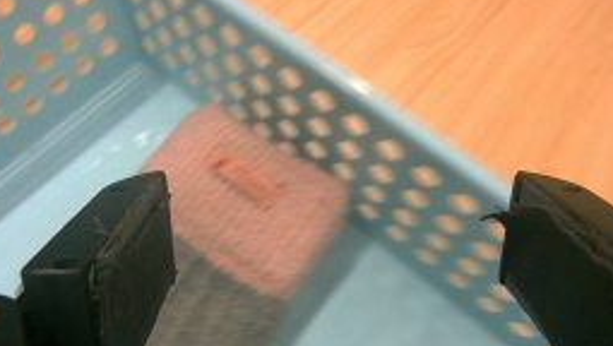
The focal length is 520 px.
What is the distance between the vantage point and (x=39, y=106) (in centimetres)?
24.7

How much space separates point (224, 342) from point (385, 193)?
0.274ft

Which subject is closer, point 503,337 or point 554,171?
point 503,337

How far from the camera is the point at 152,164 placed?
0.22 metres

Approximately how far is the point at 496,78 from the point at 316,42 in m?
0.10

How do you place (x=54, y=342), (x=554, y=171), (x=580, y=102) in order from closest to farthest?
(x=54, y=342) < (x=554, y=171) < (x=580, y=102)

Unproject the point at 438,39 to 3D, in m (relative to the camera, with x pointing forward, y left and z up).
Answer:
(0.297, -0.074, 0.074)

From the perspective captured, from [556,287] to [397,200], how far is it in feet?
0.37

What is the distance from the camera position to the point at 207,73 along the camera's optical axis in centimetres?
24.1

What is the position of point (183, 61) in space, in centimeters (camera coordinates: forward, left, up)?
(25.0, 5.7, 5.2)

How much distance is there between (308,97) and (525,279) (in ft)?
0.38

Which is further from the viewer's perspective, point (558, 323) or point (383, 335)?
point (383, 335)

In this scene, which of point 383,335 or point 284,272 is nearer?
point 284,272

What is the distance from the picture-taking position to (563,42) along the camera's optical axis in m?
0.30

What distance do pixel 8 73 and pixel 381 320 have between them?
0.630ft

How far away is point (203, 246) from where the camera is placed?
0.650ft

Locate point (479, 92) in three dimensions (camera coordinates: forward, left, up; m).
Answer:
(0.280, -0.092, 0.042)

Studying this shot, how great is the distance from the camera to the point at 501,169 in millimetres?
258

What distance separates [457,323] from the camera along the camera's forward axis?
0.721 feet

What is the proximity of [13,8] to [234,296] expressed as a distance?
0.478 ft

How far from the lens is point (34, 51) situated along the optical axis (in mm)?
232

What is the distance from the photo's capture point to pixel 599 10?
1.012 feet

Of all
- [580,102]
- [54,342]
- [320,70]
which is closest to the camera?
[54,342]
